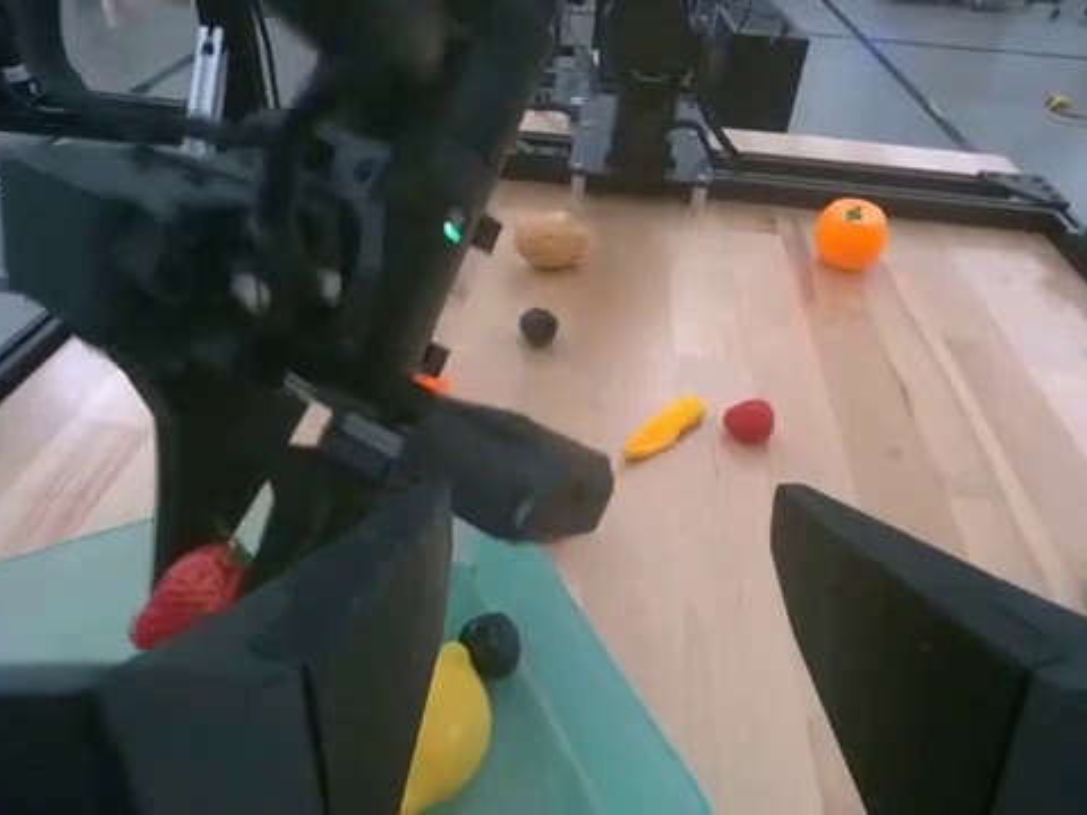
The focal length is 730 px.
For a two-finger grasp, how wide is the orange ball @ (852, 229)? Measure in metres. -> I'd say 0.050 metres.
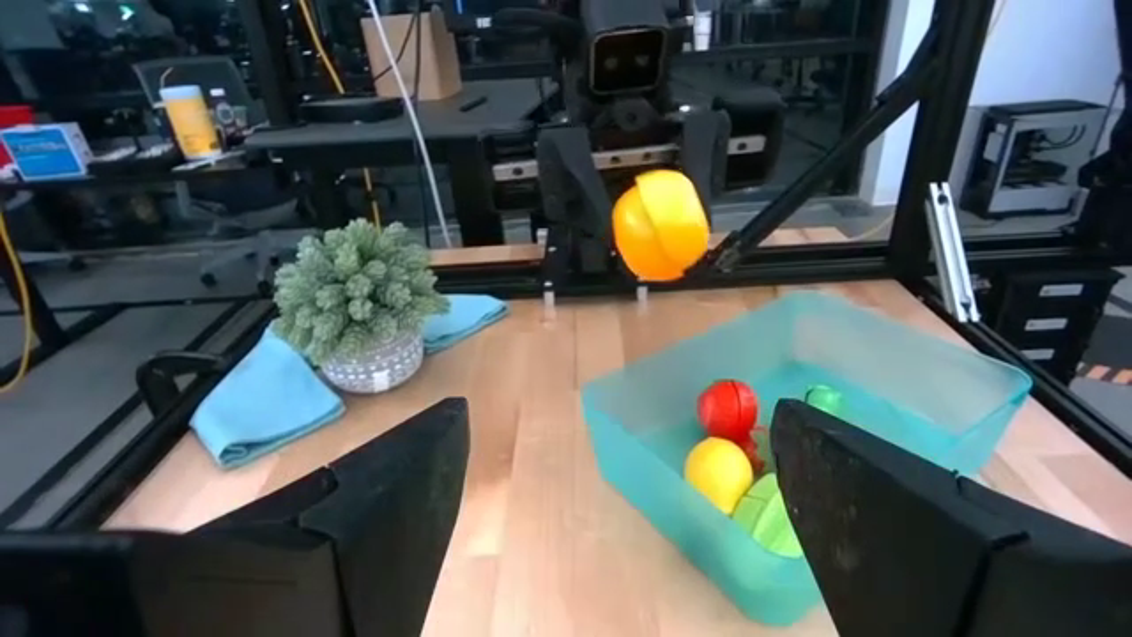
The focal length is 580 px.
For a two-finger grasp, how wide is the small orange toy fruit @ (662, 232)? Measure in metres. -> I'd say 0.049 metres.
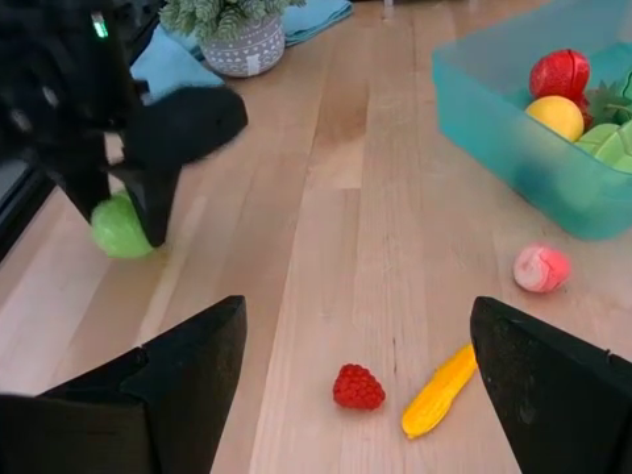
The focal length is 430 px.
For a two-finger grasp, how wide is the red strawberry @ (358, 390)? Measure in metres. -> I'd say 0.025 metres.
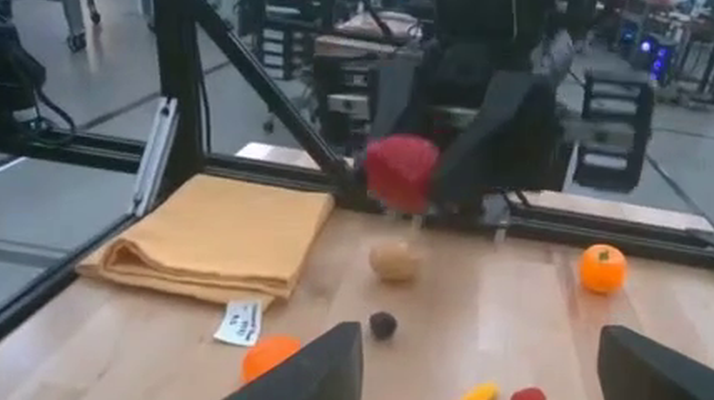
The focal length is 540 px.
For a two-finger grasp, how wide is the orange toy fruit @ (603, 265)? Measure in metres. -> I'd say 0.050 metres.
